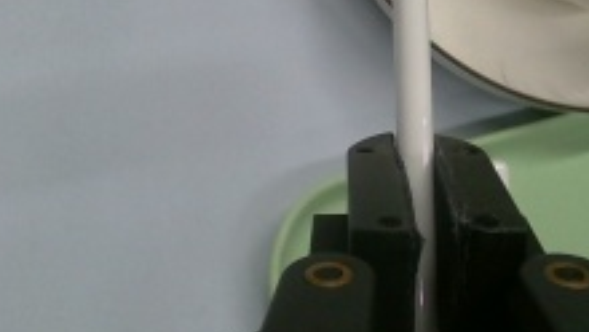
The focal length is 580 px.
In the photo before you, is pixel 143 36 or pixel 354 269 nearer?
pixel 354 269

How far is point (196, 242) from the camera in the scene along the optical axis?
0.188 metres

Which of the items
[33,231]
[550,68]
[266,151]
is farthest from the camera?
[550,68]

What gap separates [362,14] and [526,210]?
3.85 inches

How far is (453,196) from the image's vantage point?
85 millimetres

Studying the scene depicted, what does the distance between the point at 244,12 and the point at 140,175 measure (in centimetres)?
7.2

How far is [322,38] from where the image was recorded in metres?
0.219

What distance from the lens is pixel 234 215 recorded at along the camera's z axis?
0.193 m

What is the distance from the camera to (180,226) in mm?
189

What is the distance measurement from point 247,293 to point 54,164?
7.2 centimetres

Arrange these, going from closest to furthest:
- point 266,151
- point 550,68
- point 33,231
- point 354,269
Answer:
point 354,269 < point 33,231 < point 266,151 < point 550,68

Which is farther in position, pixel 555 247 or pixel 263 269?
pixel 555 247

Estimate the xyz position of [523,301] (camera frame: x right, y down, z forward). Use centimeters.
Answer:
(2.9, 1.7, 7.0)

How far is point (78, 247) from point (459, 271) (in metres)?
0.136

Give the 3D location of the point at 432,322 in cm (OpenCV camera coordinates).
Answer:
(2.2, 2.5, 9.0)

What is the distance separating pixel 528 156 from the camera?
21.8 cm

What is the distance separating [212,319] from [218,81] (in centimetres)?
8.1

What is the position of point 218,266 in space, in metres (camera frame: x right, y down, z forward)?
(-0.024, 0.032, 0.187)

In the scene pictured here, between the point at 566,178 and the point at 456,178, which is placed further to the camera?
the point at 566,178

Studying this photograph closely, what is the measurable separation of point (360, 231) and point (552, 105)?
145mm

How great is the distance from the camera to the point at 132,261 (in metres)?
0.183

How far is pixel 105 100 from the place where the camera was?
0.197 meters

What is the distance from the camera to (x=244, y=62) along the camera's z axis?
0.211 m
